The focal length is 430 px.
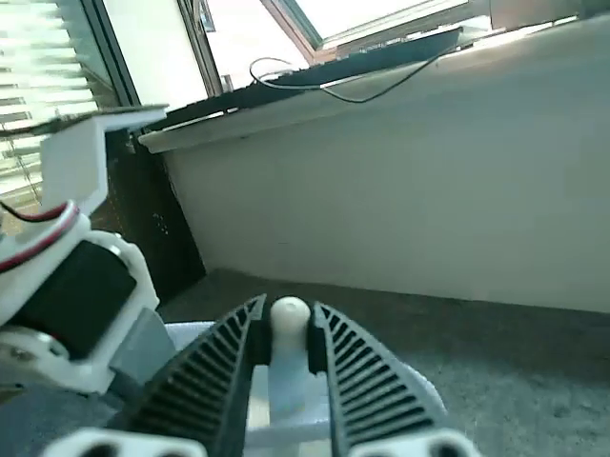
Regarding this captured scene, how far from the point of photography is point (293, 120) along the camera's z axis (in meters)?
0.487

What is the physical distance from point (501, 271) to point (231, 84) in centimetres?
67.7

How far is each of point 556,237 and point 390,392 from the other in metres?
0.370

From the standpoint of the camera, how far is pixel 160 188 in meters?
0.743

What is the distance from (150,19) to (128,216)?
34.8 cm

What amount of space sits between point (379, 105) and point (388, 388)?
0.358 m

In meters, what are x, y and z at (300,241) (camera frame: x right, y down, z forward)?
(-0.021, 0.017, 0.600)

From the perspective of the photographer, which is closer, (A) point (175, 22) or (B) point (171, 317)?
(B) point (171, 317)

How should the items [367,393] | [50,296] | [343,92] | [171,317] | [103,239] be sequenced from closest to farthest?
[367,393]
[50,296]
[103,239]
[343,92]
[171,317]

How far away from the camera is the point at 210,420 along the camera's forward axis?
3.23 inches

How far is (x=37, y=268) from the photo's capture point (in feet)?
0.409

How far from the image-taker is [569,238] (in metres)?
0.389

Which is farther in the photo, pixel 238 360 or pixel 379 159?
pixel 379 159

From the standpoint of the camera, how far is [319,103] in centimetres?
44.8

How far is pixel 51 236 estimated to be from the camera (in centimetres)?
12.9

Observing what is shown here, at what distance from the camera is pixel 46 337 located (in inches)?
4.84

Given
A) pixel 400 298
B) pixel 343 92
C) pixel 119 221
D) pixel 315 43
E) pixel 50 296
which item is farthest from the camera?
pixel 315 43

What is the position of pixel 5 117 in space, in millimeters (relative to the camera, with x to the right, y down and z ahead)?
(-444, -160, 613)

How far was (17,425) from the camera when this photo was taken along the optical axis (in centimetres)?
47.3

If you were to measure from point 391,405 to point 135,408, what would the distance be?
49mm

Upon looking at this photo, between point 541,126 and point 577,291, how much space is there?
6.42 inches

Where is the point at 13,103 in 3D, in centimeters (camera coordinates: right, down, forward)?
(-43.7, -18.2, 62.1)

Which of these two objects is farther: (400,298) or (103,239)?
(400,298)
